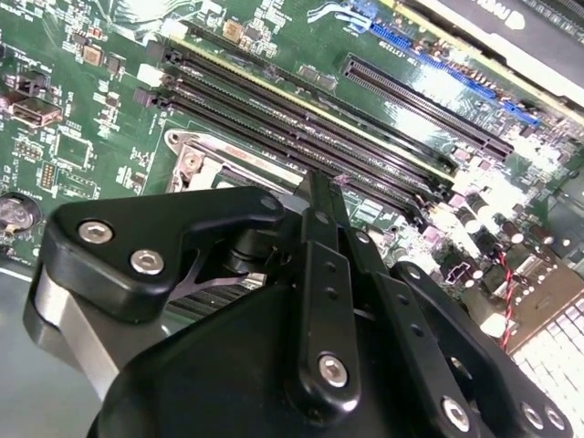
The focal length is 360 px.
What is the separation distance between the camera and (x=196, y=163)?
0.179 metres

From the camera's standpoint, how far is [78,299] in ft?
0.228

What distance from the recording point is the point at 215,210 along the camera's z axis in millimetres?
97

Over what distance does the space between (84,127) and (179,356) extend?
15.7 centimetres

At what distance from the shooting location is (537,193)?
7.47 inches

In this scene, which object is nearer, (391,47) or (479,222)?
(391,47)

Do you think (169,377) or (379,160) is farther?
(379,160)

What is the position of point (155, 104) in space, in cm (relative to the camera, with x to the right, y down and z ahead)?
(-6.4, -5.3, 16.9)

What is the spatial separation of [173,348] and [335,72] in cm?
13.8

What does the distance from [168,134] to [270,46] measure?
0.064 m

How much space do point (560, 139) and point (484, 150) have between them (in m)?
0.041

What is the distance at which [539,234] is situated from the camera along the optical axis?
194 millimetres

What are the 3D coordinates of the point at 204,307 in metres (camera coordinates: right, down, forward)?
(-0.054, 0.057, 0.228)

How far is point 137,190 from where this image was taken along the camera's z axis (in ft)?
0.631

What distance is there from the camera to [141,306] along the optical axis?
0.068m

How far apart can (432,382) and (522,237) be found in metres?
0.156

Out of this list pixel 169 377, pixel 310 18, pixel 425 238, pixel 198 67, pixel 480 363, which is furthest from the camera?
pixel 425 238

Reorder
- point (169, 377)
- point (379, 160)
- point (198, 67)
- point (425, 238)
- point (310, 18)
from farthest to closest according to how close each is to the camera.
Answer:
1. point (425, 238)
2. point (379, 160)
3. point (198, 67)
4. point (310, 18)
5. point (169, 377)

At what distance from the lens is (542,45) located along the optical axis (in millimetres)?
92

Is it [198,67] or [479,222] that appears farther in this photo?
[479,222]

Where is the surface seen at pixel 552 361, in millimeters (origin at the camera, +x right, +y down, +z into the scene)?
(130, 72, 178)

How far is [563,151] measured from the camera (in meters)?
0.178

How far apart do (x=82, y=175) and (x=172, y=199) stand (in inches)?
4.98
